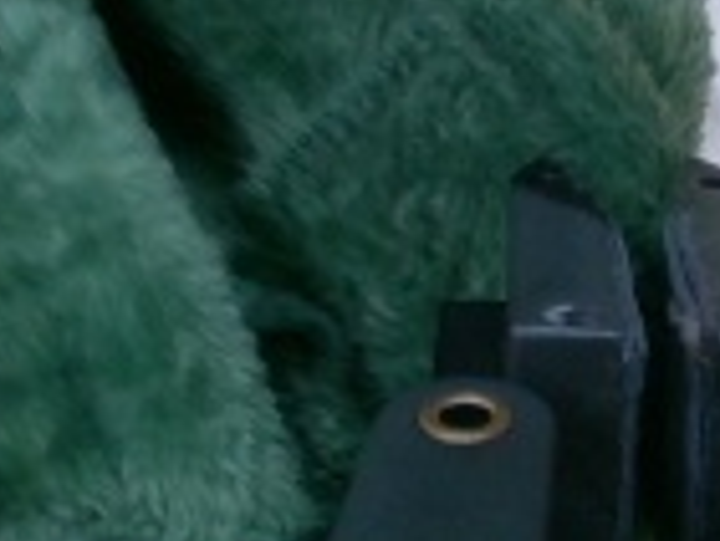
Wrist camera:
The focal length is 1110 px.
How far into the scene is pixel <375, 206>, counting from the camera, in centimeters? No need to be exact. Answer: It's roughly 11 centimeters from the lens.
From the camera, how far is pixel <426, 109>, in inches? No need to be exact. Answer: Around 4 inches.
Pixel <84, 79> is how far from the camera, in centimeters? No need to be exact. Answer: About 12 centimeters.
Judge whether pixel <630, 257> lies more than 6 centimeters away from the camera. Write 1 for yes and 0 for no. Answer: 1
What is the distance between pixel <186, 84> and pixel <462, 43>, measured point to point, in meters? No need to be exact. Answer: Straight line: 0.05 meters.
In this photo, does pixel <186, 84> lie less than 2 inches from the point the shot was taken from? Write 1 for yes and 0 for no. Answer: 0
